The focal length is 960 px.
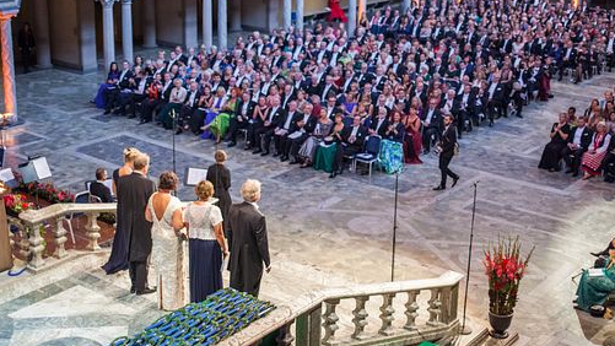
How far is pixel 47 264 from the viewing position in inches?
423

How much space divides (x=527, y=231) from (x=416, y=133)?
428 centimetres

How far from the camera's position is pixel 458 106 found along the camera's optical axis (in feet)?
68.9

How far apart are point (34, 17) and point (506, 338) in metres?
19.8

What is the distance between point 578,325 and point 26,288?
6819 mm

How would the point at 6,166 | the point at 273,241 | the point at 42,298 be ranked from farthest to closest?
the point at 6,166
the point at 273,241
the point at 42,298

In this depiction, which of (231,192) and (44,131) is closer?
(231,192)

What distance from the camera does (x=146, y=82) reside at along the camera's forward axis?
22.2 metres

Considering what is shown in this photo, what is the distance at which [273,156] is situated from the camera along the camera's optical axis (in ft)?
64.1

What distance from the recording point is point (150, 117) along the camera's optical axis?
71.7 feet

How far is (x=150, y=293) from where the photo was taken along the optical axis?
10.2 m

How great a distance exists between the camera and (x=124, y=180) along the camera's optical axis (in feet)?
33.4

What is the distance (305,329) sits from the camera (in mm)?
8839

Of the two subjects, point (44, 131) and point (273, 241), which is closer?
point (273, 241)

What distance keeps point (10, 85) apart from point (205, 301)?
14.5 metres

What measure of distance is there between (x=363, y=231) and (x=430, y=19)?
15.6 metres

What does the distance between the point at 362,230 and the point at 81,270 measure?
5805 millimetres

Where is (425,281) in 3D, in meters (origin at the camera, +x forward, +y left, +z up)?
(10.45, -1.28, -1.18)

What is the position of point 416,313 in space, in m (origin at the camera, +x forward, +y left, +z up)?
(10.55, -1.20, -1.54)

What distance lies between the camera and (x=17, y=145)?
20067 mm

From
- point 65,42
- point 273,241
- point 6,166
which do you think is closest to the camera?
point 273,241

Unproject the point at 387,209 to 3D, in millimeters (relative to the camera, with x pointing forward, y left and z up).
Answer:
(16519, -1370, -621)
